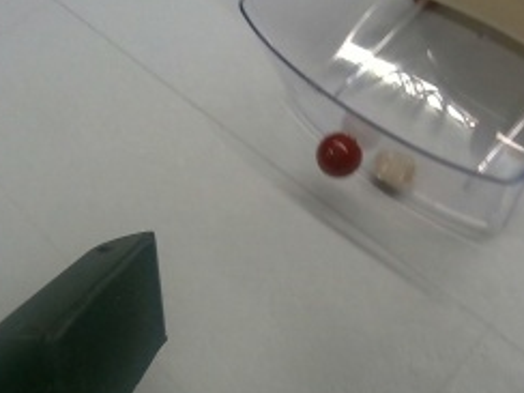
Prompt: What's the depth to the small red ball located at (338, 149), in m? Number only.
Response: 0.17

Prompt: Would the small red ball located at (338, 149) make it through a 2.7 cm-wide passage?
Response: Yep.

